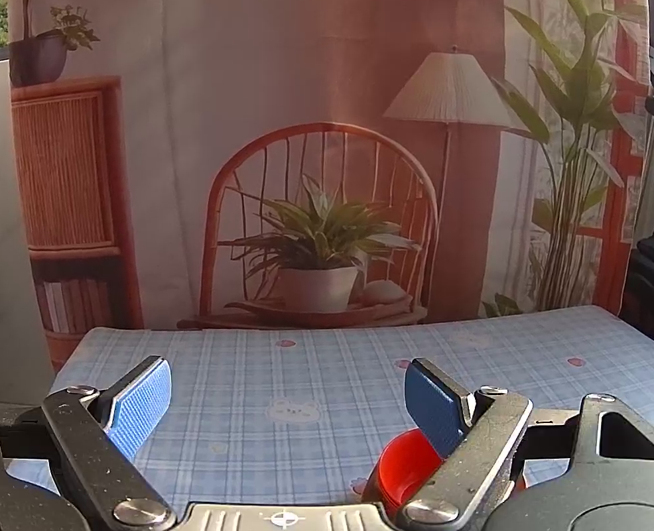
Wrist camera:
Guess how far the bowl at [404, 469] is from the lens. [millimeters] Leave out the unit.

435

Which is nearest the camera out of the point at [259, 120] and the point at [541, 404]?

point at [541, 404]

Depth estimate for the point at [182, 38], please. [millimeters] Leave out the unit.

711

